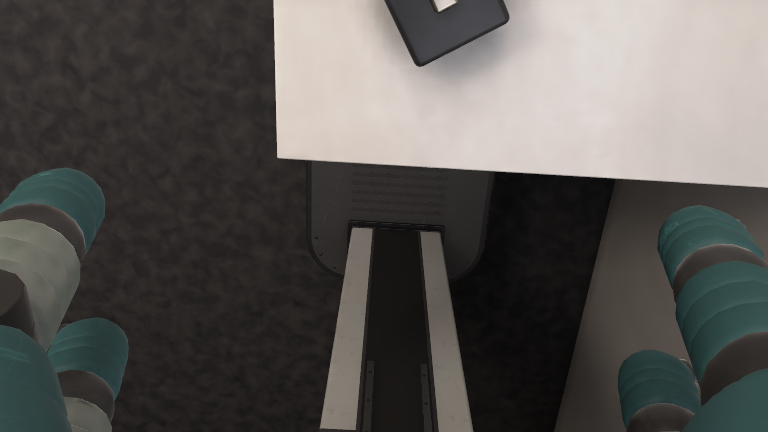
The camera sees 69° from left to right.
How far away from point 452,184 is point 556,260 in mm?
539

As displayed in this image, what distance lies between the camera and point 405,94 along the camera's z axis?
550 mm

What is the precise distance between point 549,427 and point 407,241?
1064 millimetres

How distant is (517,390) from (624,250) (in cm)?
65.7

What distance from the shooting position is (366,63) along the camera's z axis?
538 millimetres

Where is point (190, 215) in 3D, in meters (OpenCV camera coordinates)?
(-0.557, -0.001, 1.616)

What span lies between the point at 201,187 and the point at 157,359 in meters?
0.647

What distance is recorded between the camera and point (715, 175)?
1.898 feet

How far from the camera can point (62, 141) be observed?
1531 mm

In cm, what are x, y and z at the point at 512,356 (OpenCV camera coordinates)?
(41.3, 45.1, 180.4)

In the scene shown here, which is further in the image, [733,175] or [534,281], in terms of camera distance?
[534,281]

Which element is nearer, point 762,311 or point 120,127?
point 762,311

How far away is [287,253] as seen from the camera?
5.454 ft

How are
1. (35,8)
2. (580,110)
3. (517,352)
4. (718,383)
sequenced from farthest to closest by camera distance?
(517,352) → (35,8) → (580,110) → (718,383)

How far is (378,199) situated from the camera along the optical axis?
1.317 m

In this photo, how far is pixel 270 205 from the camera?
5.245 feet

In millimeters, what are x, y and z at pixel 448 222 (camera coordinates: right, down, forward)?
(154, 15, 1339)

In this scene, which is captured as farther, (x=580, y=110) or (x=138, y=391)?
(x=138, y=391)

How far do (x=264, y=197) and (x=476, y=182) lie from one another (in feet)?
2.050

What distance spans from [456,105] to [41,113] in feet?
4.514

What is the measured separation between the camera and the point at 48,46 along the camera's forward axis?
1426 millimetres

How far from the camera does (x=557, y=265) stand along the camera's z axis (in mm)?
1662

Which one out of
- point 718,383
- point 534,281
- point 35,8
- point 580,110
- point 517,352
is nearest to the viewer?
point 718,383
